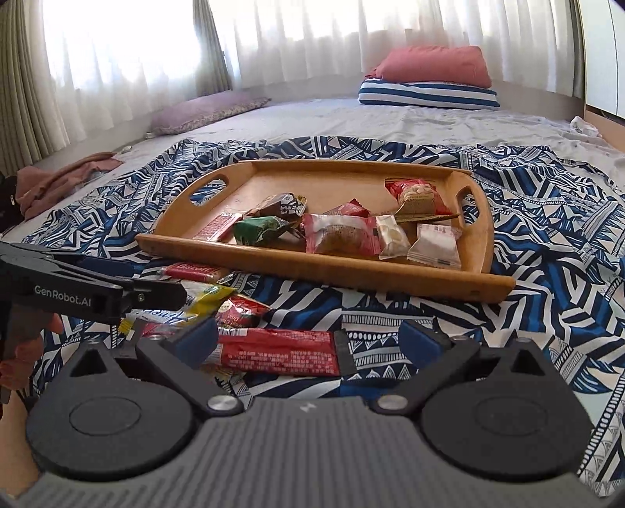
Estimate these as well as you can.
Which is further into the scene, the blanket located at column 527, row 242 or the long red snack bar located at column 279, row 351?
The blanket
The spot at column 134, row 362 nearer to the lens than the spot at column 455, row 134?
Yes
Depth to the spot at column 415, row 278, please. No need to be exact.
200 mm
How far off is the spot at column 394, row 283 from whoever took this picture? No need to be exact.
209 mm
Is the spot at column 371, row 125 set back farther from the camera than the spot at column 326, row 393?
Yes
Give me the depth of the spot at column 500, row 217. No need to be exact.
285 mm
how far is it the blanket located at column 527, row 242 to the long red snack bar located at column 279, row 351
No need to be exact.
245 mm
